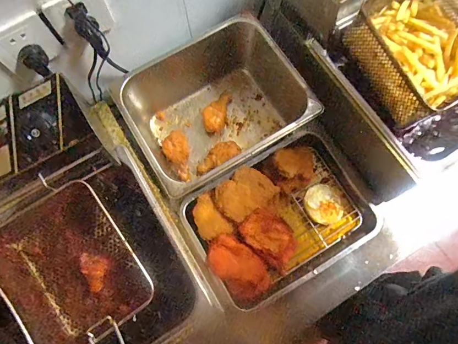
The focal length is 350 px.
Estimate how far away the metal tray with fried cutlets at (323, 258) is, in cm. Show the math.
Edges: (195, 258), (345, 171)
Physical size ≈ 34.6 cm
Size in pixels = √((345 − 195)² + (258 − 171)²) = 173 px
Depth = focal length × physical size / size in pixels = 350 × 34.6 / 173 = 70.0 cm
